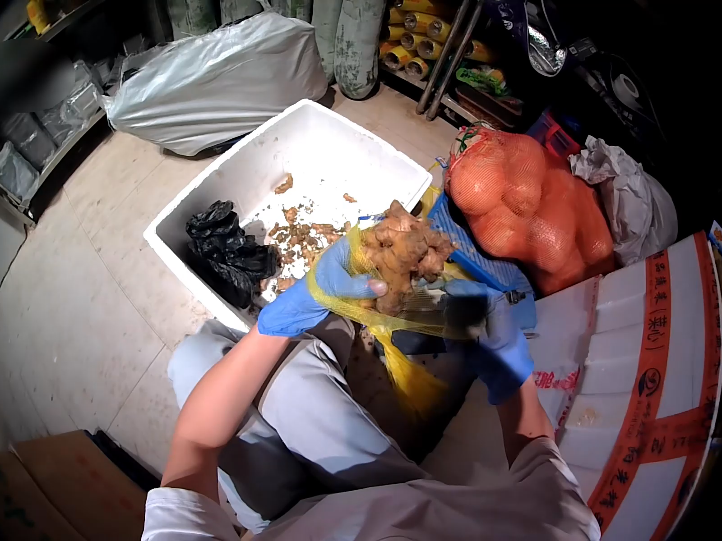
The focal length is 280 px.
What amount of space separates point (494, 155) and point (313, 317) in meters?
0.635

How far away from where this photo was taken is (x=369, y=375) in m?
0.796

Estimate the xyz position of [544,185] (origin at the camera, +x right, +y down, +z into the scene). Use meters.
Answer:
(0.502, -0.230, 0.605)

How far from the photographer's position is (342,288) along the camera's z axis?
0.238m

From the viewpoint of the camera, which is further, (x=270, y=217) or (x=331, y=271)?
(x=270, y=217)

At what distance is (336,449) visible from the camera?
315 millimetres

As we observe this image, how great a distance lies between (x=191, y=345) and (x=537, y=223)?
2.556 ft

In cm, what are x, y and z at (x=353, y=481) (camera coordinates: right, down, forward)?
(-0.2, 30.4, 31.4)

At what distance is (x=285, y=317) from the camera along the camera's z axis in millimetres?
272

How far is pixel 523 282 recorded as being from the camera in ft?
2.604

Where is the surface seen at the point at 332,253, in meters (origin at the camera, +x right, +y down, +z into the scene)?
(-0.027, -0.016, 0.257)

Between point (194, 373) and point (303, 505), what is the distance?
9.93 inches

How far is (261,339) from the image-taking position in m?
0.266

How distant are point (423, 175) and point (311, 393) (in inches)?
22.84

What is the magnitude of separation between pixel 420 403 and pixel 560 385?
44.5 cm

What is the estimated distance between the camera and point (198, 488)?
0.566 feet

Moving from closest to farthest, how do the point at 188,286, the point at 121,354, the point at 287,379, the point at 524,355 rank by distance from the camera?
the point at 524,355 < the point at 287,379 < the point at 188,286 < the point at 121,354

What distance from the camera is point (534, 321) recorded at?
617mm

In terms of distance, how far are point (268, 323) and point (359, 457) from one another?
0.766 feet

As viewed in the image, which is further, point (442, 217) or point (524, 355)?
point (442, 217)

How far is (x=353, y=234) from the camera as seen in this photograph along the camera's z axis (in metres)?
0.255

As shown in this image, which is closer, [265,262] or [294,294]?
[294,294]

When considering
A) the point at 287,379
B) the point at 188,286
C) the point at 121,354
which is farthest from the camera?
the point at 121,354
